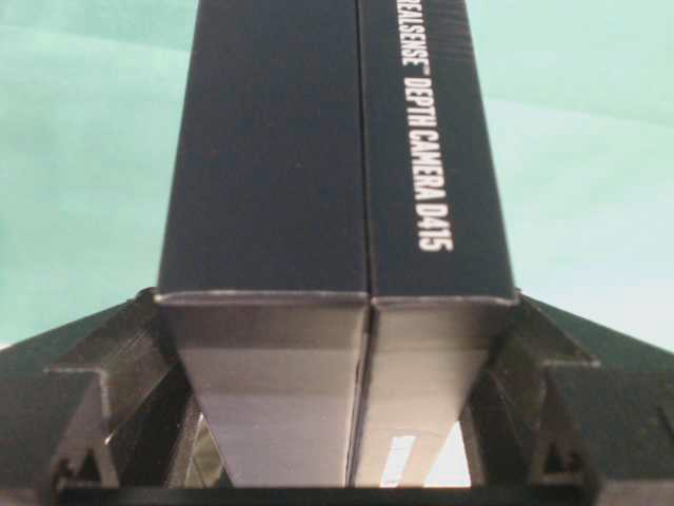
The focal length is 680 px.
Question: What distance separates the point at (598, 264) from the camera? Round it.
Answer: approx. 18 inches

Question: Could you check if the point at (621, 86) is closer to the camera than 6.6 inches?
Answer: no

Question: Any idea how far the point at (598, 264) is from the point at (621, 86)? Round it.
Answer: approx. 5 inches

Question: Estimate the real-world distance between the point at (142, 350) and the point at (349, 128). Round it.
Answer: approx. 2 inches

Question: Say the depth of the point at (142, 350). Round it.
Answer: approx. 4 inches

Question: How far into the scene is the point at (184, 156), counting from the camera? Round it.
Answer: approx. 4 inches

